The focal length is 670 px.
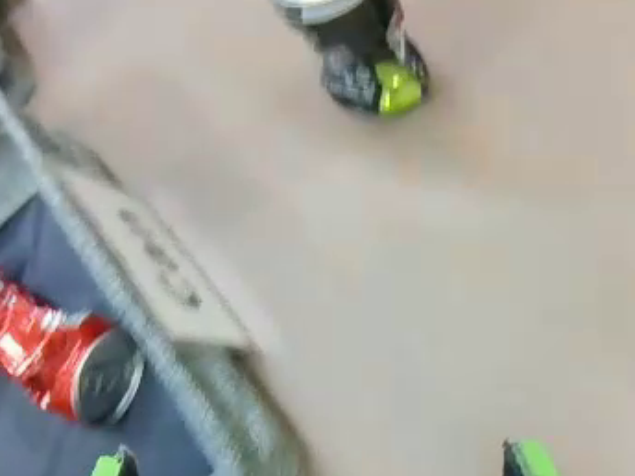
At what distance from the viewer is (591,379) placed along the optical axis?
299 millimetres

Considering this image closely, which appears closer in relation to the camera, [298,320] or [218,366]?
[218,366]

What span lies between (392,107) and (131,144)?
6.27 inches

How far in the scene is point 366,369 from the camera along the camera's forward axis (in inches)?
12.75

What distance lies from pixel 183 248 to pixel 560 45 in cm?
24.3

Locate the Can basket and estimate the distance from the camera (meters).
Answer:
[248,456], 0.247 meters

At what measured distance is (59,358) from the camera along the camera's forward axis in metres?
0.304

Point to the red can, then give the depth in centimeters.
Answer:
(30, 344), 31.6 centimeters

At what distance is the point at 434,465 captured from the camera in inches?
11.89

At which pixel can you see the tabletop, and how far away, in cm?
(599,257), 31.7 cm

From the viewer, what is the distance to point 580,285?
31.4cm

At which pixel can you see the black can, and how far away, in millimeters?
(340, 6), 255 millimeters

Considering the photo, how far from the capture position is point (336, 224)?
352mm

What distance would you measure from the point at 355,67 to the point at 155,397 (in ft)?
0.661

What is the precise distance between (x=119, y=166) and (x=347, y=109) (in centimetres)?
14.2

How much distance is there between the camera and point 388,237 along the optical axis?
1.127ft

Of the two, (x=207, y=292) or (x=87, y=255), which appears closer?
(x=87, y=255)

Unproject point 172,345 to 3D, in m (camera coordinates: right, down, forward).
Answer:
(-0.058, 0.043, 0.261)

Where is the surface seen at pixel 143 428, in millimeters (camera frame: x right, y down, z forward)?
(-91, 98, 329)

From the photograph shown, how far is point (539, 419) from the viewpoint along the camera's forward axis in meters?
0.299

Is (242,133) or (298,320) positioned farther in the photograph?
(242,133)
